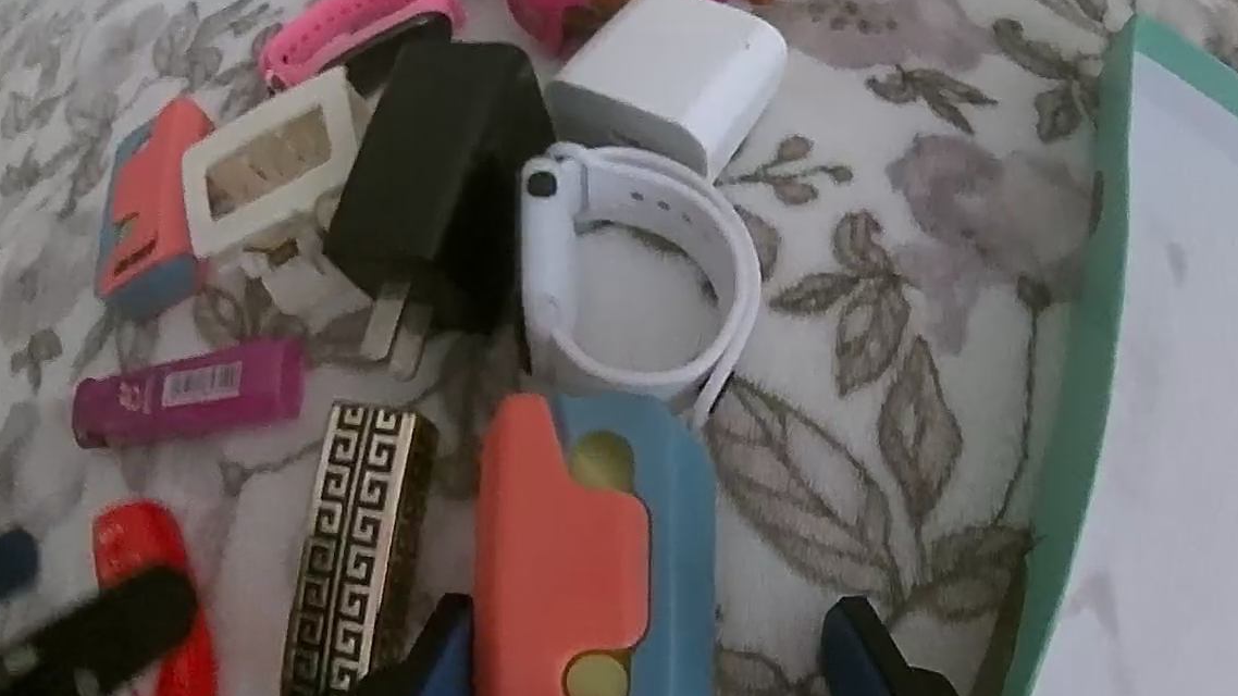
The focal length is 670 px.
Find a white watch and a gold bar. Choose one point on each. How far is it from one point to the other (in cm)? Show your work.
White watch: at (572, 190), depth ≈ 12.1 cm
Gold bar: at (373, 475), depth ≈ 12.2 cm
Gap in the image plane ≈ 6.7 cm
Depth gap = 12.2 - 12.1 = 0.1 cm
Straight-line distance = √(gap in the image plane² + depth gap²) = √(6.7² + 0.1²) = 6.7 cm
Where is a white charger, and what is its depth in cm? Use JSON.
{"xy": [681, 72], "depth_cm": 13.2}
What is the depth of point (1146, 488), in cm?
12.2
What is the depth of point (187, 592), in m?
0.118
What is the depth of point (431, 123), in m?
0.116
